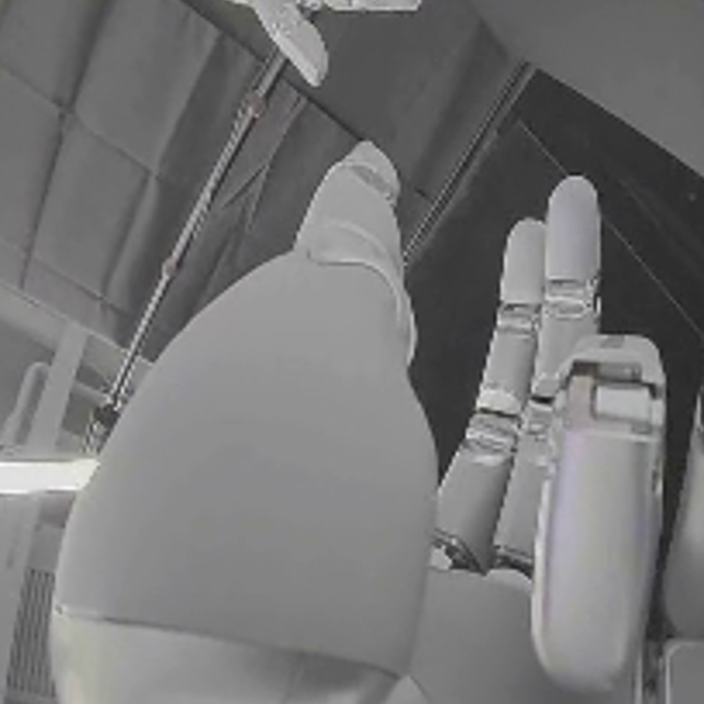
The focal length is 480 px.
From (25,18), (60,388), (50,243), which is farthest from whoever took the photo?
(60,388)

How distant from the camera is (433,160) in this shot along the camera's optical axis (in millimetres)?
1168

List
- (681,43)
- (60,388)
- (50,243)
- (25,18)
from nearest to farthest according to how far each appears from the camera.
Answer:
(681,43) → (25,18) → (50,243) → (60,388)

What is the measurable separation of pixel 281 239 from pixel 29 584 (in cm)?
134.0

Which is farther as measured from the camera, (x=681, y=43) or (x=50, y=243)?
(x=50, y=243)

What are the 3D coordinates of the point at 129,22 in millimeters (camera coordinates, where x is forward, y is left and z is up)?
(918, 533, 598)

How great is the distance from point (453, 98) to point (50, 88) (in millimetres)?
1000

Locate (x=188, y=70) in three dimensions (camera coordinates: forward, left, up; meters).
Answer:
(1.013, 0.406, 0.533)

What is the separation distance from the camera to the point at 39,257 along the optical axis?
3.721 ft

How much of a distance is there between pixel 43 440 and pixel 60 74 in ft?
5.20

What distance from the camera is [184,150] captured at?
1.11m

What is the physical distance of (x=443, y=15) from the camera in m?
0.93

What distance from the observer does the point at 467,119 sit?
1077 mm

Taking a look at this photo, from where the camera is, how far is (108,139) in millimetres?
1043

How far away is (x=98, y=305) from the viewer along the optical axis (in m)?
1.26

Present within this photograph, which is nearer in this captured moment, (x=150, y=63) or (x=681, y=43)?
(x=681, y=43)

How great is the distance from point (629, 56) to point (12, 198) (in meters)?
1.35

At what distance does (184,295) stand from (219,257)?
13.1 cm

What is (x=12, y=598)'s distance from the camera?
1.20 meters

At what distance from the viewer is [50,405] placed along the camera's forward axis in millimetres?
2129

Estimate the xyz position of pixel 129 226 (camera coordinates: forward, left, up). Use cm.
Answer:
(116.7, 60.2, 25.9)

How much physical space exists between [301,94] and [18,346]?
2.09 meters

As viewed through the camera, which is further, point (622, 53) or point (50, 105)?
point (50, 105)
